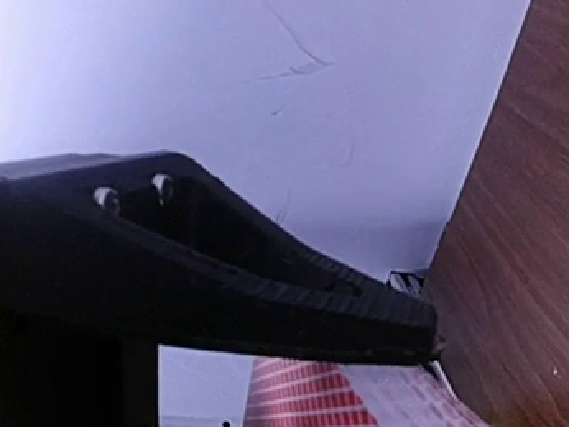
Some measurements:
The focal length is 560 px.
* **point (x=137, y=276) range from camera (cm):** 8.6
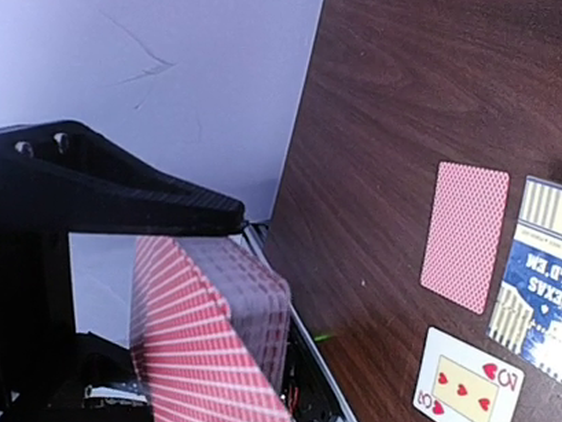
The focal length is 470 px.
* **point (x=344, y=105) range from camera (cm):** 43.0
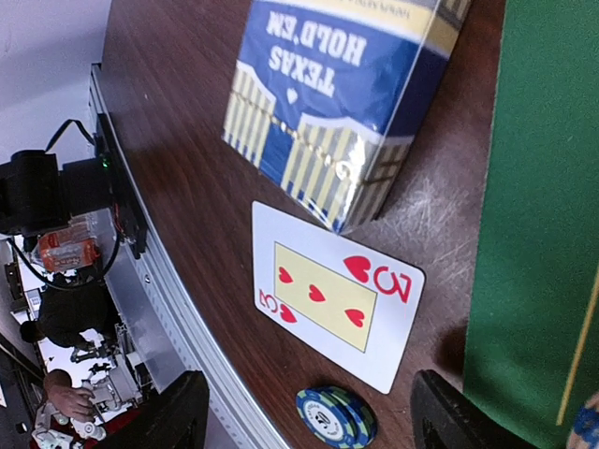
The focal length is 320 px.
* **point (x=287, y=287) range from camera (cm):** 14.8
